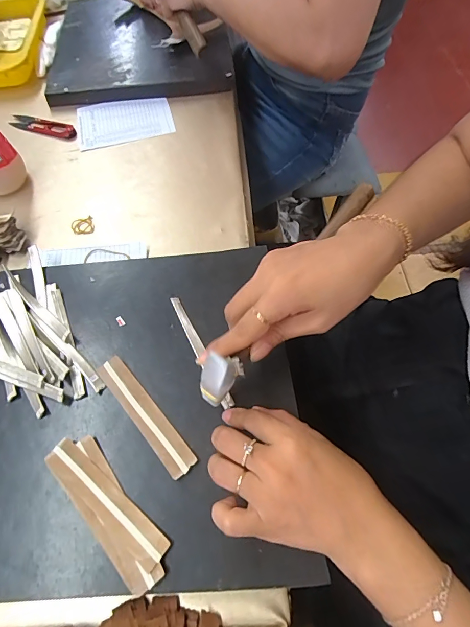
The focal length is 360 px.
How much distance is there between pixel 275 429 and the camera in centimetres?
27.0

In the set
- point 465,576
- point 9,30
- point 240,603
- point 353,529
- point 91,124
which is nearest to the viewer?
point 353,529

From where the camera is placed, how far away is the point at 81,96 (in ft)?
1.774

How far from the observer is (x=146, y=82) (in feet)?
1.781

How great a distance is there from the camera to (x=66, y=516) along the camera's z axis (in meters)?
0.290

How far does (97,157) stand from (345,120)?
451 mm

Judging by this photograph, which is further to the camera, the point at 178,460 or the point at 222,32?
the point at 222,32

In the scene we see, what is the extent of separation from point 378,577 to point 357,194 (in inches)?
11.87

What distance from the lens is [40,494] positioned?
295 mm

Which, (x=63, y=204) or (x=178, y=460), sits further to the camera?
(x=63, y=204)

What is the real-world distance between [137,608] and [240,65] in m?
0.793

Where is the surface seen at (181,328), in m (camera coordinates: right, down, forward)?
(-0.056, 0.014, 0.365)

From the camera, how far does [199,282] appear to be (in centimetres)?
39.0

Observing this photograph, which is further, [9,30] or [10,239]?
[9,30]

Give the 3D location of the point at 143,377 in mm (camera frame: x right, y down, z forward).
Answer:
(-87, 60, 339)

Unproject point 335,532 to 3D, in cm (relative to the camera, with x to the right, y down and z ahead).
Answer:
(6.4, 14.1, 24.6)

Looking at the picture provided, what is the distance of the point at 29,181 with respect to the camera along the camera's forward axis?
1.584 feet

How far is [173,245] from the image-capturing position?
0.440 m

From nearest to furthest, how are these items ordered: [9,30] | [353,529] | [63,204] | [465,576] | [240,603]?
1. [353,529]
2. [240,603]
3. [465,576]
4. [63,204]
5. [9,30]

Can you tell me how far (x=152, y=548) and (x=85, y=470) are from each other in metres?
0.081

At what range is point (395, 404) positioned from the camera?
39.0 centimetres

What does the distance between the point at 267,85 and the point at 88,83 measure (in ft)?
1.100

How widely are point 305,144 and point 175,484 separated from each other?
616mm
